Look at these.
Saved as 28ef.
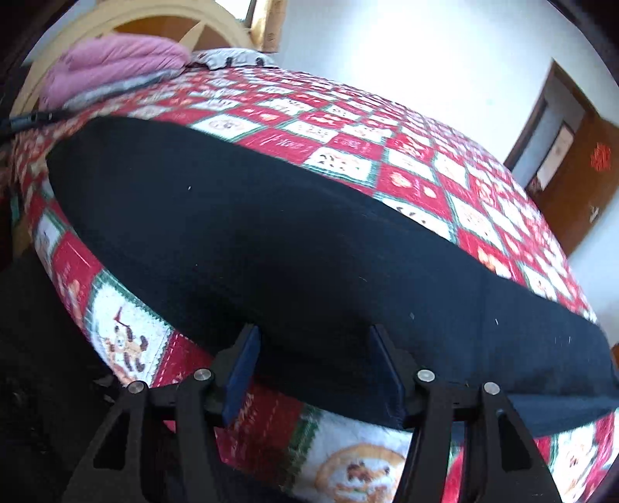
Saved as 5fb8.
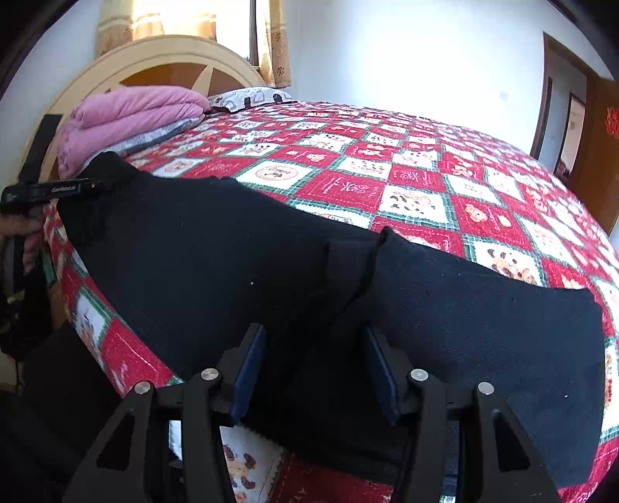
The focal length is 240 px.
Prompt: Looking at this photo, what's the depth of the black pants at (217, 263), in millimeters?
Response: 153

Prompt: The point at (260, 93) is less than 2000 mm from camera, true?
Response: Yes.

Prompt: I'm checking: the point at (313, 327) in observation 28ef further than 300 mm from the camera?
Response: No.

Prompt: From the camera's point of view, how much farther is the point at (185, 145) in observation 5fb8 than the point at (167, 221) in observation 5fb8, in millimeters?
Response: 270

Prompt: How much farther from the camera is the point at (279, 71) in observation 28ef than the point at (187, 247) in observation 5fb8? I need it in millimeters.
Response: 783

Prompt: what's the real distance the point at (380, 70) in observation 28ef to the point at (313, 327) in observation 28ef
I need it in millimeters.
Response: 2396

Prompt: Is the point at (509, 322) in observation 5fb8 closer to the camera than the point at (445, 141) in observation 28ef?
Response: Yes.

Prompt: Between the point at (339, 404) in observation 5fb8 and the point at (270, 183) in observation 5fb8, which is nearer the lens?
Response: point at (339, 404) in observation 5fb8

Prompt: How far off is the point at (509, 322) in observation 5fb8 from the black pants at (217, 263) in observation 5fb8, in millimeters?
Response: 197

